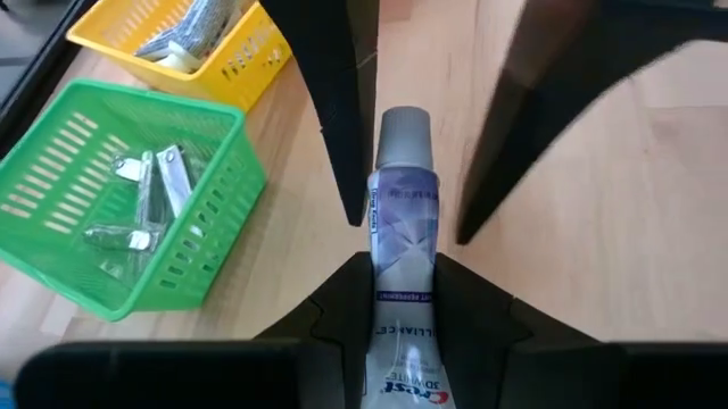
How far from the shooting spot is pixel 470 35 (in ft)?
0.808

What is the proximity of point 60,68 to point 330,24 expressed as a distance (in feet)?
1.366

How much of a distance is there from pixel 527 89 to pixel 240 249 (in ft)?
0.599

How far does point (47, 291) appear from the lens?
0.800 feet

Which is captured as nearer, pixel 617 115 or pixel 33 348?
pixel 617 115

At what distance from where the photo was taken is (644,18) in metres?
0.062

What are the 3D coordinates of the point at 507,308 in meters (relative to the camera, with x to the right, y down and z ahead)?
(0.027, 0.019, 0.069)

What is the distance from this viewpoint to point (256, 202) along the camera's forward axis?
0.756ft

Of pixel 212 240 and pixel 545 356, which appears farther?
pixel 212 240

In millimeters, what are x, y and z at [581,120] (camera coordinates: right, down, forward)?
(117, -48, 200)

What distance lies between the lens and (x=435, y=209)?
98mm

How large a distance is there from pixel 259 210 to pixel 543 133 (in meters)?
0.177

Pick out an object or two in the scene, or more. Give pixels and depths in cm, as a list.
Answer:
- grey cap (405, 139): 10.3 cm
- yellow basket (228, 57): 22.2 cm
- green basket (125, 194): 25.6 cm

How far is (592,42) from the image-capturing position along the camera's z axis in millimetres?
69

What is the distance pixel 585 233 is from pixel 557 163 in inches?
1.59

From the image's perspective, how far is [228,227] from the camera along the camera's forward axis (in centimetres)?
20.5

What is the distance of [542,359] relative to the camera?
4.8 centimetres

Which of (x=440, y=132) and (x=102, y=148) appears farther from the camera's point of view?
(x=102, y=148)
